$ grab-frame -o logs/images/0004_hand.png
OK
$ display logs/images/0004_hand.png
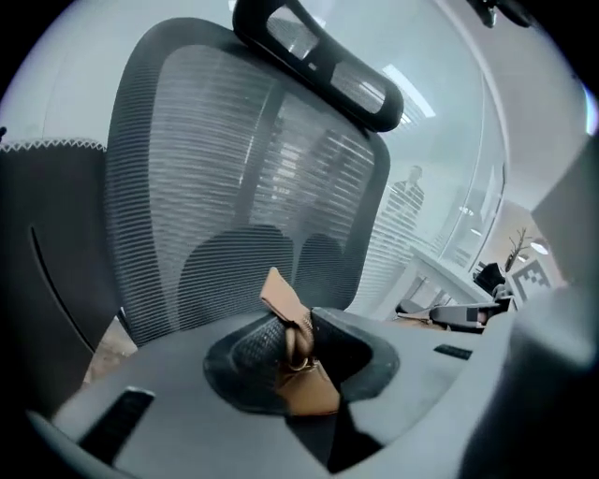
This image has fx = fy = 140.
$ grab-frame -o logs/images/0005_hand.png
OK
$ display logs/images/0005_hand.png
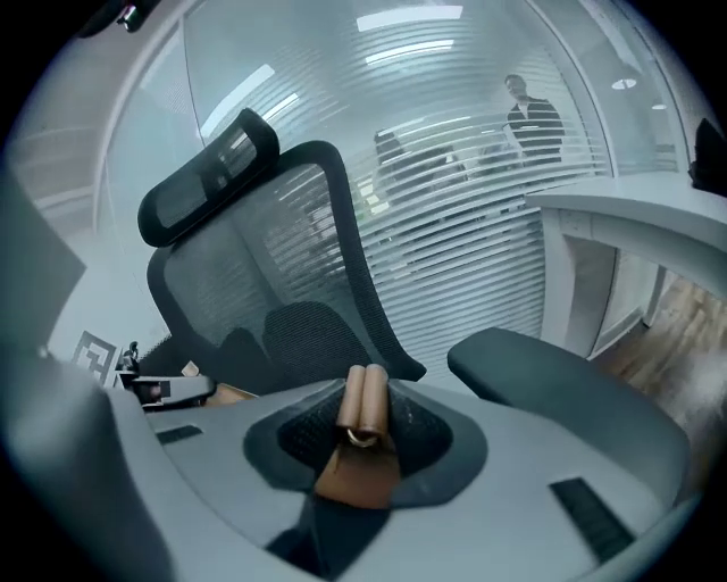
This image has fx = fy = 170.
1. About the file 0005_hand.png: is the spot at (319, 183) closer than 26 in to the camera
yes
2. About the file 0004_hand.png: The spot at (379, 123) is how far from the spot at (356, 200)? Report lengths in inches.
7.0 in
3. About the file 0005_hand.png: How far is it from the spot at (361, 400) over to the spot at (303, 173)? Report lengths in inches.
13.7 in
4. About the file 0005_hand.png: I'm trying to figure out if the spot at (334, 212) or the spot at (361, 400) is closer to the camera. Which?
the spot at (361, 400)
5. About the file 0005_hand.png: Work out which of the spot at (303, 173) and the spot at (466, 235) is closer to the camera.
the spot at (303, 173)
